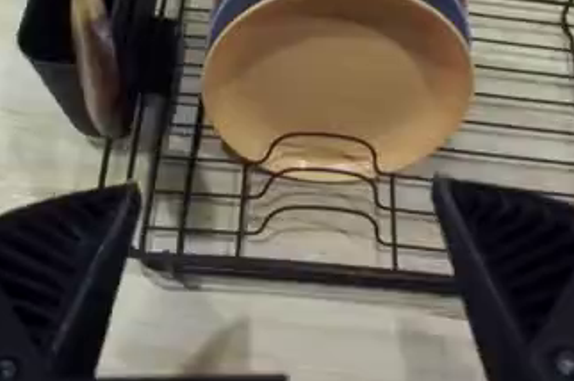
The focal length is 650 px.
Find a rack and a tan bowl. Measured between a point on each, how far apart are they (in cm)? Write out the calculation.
Rack: at (567, 134), depth ≈ 54.1 cm
Tan bowl: at (343, 61), depth ≈ 42.6 cm
Gap across the image ≈ 20.4 cm
Depth gap = 54.1 − 42.6 = 11.5 cm
Total distance = √(gap across the image² + depth gap²) = √(20.4² + 11.5²) = 23.4 cm
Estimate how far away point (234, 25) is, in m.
0.386
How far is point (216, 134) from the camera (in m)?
0.507
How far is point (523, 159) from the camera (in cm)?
52.5
